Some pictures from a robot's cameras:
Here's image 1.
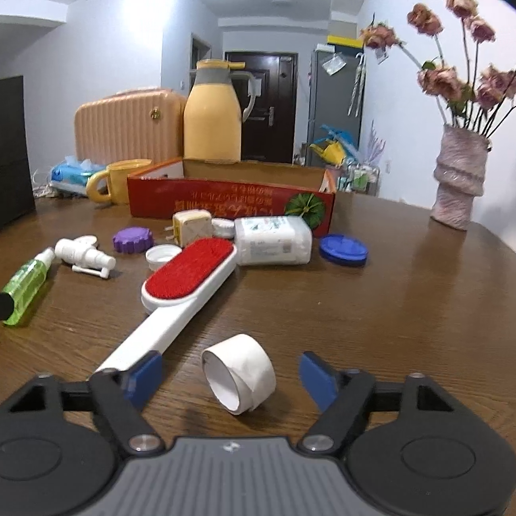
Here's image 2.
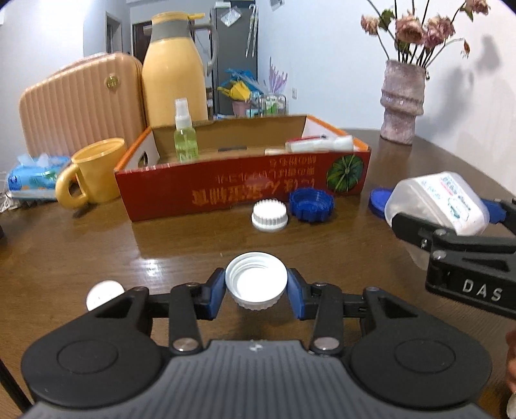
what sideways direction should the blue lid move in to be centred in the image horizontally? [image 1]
Left

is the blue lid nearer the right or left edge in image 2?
Right

